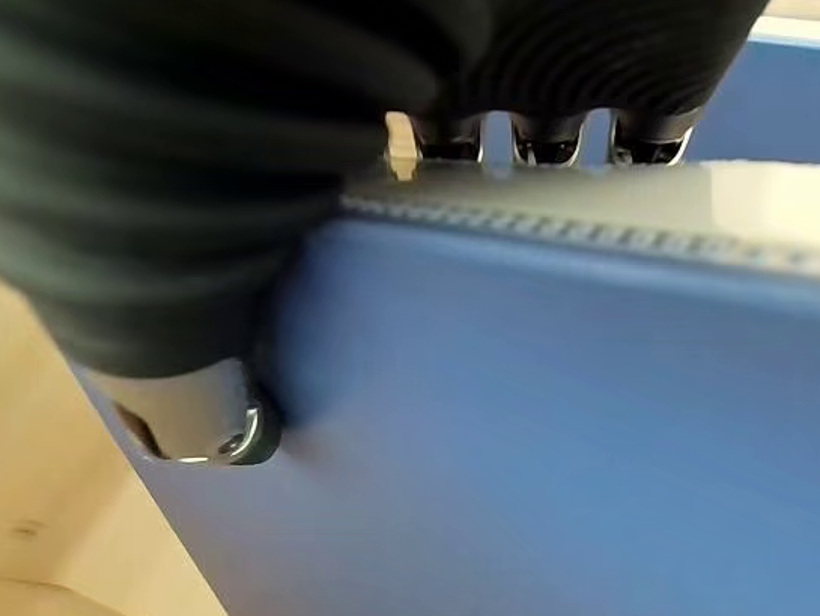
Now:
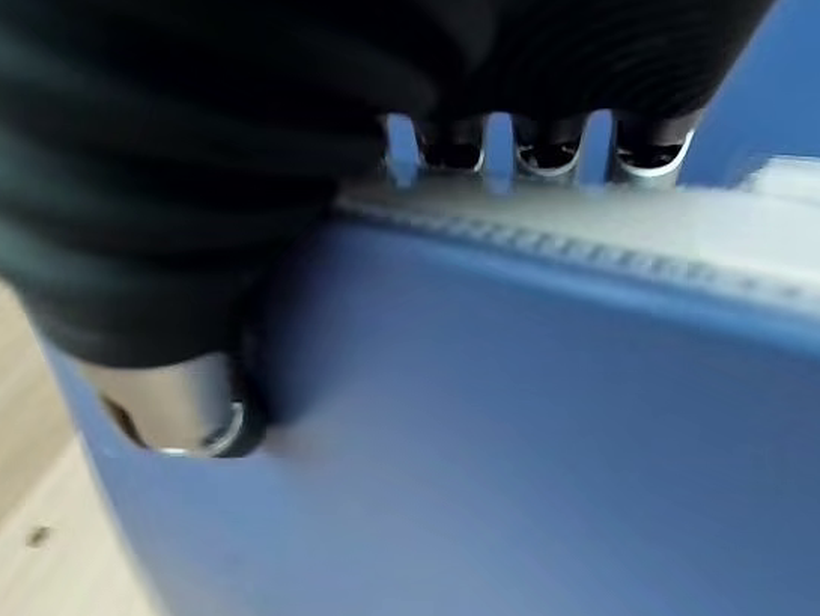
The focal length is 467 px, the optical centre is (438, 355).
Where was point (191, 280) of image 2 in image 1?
on the gripper
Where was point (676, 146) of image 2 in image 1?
on the gripper
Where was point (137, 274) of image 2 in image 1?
on the gripper
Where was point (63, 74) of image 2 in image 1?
on the gripper
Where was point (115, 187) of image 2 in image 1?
on the gripper
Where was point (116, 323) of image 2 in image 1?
on the gripper
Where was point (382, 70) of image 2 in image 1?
on the gripper
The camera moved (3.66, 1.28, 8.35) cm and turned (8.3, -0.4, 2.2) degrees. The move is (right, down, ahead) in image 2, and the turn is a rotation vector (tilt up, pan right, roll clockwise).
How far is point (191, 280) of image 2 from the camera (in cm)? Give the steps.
Same point in image 1: it moves with the camera, so can't triangulate
Estimated depth ≈ 7.2 cm
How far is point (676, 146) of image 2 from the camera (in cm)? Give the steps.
Same point in image 1: it moves with the camera, so can't triangulate
Estimated depth ≈ 9.4 cm
